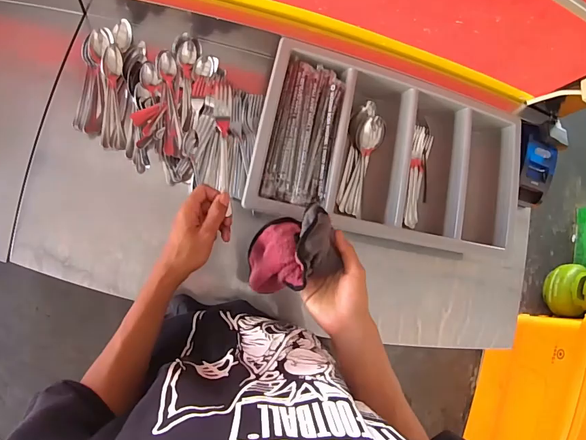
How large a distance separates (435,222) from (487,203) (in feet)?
0.378

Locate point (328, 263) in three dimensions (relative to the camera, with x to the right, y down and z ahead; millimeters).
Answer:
(43, 54, 519)

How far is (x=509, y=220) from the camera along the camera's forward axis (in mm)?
707

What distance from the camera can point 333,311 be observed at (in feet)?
1.685

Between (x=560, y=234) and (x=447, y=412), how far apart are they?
107.1cm

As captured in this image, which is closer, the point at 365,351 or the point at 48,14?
the point at 365,351

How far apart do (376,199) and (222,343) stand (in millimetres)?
395

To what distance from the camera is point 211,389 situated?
0.376m

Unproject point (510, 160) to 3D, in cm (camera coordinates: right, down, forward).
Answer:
(41.9, -10.6, 72.2)

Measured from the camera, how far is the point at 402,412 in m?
0.465

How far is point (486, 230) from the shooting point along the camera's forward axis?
2.458 feet

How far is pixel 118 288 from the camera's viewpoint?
24.86 inches

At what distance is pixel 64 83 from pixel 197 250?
1.346 feet

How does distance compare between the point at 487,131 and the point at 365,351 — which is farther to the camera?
the point at 487,131

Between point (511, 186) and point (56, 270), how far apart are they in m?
0.816

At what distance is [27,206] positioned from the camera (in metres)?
0.605

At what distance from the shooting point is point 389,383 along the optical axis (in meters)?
0.478

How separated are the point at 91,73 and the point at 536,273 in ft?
6.554

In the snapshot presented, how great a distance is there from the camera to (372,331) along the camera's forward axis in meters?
0.500

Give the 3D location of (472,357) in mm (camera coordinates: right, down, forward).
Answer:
(791, 642, 1692)
